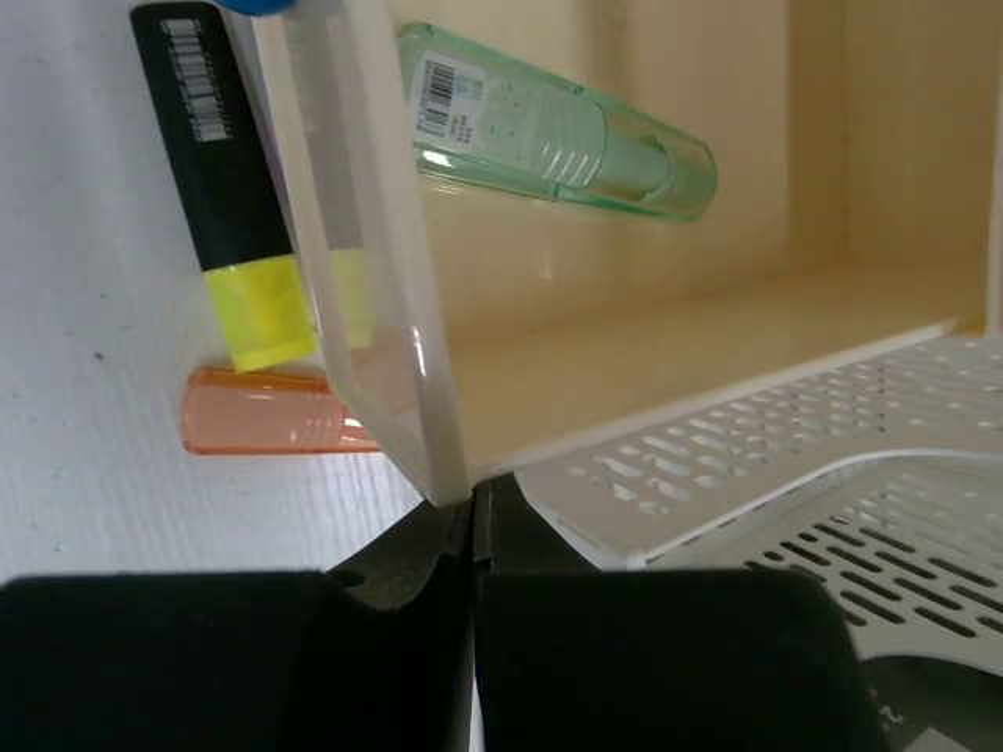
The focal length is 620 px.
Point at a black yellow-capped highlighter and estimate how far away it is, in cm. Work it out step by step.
Location: (190, 66)
Edges: (179, 193), (267, 167)
Size in pixels = sqrt((267 - 179)^2 + (193 - 167)^2) = 92 px
True size: about 2.6 cm
Distance from the camera = focal length * true size / size in pixels = 620 * 2.6 / 92 = 17.5 cm
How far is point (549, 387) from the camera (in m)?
0.102
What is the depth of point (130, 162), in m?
0.178
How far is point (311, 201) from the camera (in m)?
0.114
